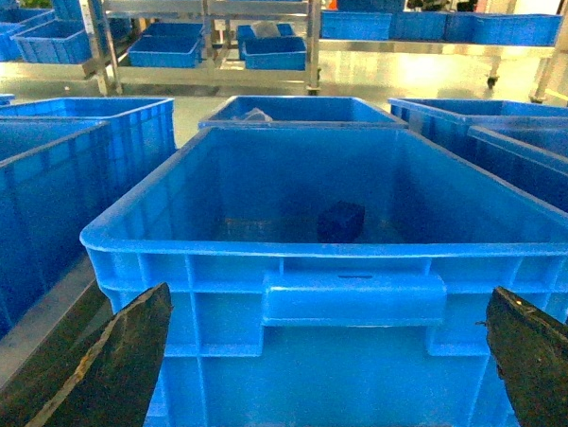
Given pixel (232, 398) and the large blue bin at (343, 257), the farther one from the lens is pixel (232, 398).
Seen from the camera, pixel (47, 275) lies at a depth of 446 mm.
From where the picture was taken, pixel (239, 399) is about 270 mm away.
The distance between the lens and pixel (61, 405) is 65 mm.
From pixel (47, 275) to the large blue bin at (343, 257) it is 389 mm.
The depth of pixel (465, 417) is 269 mm.
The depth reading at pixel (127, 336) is 81 mm.
